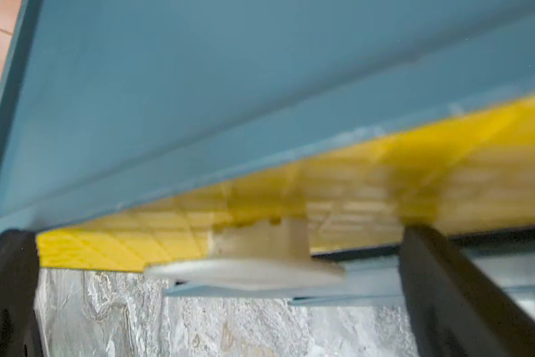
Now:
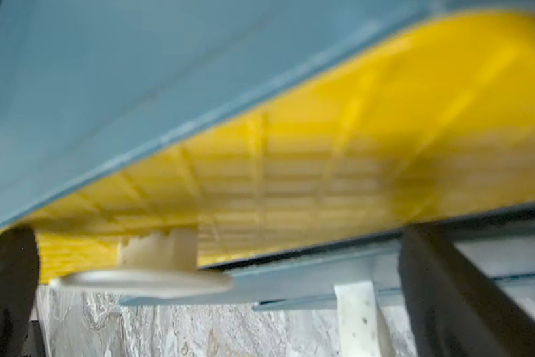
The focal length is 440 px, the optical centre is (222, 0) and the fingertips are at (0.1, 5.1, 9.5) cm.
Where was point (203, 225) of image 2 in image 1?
[320, 214]
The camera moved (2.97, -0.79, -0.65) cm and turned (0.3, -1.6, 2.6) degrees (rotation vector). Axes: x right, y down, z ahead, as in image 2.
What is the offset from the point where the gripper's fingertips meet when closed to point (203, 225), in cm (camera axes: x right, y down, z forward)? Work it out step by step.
Same point in image 1: (320, 214)
Lens distortion: small
With the camera's turn undone = (320, 214) rotated by (-0.3, 1.6, -2.6) degrees = (343, 213)
Parallax in x = 343 - 203 = 140 px
Pixels from centre = 343 - 222 = 121 px
Depth = (focal length * move right - pixels from centre * move ahead) / parallax = (440 * 2.97 - 121 * (-0.65)) / 140 = (1306.8 - (-78.65)) / 140 = 1385.45 / 140 = 9.9 cm
Right of the camera ≈ -0.4 cm
Down from the camera ≈ 4.7 cm
Offset = (right, down, depth) - fingertips = (-0.4, 4.7, 9.9) - (0.1, 5.1, 9.5) = (-0.5, -0.4, 0.4) cm
Is that point where the fingertips would close? maybe
